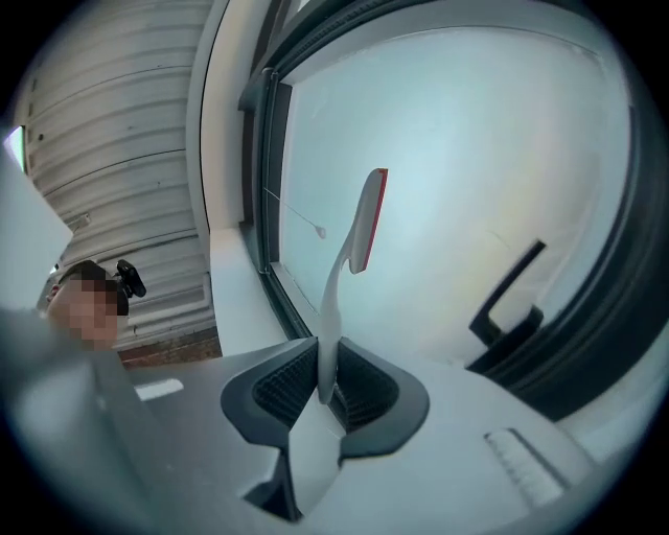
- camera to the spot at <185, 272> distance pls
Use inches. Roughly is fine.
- 50 in
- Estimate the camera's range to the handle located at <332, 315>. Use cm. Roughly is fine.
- 10 cm
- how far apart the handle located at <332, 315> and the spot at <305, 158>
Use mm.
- 452 mm
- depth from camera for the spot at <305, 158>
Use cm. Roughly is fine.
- 40 cm
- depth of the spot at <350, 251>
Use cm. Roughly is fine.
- 13 cm
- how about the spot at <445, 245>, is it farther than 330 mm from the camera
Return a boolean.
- false
